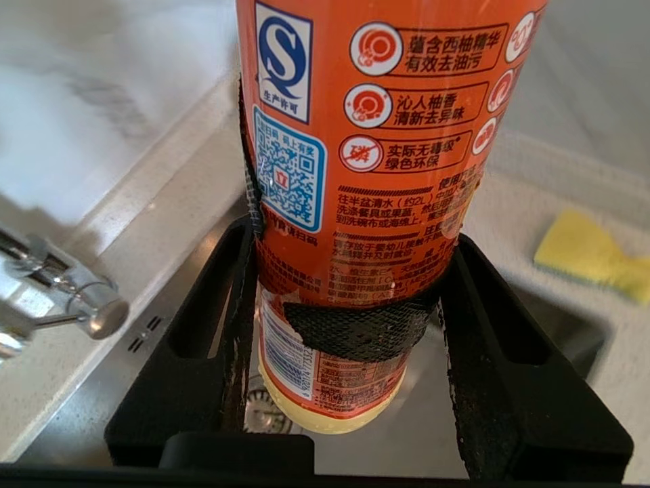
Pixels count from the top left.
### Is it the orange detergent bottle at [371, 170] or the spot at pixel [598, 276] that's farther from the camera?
spot at pixel [598, 276]

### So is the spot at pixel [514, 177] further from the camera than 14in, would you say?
yes

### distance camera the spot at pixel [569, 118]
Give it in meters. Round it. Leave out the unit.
0.39

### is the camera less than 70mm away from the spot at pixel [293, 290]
no

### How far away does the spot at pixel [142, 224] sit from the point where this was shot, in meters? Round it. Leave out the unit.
0.52

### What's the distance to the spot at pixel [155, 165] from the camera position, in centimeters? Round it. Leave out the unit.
52

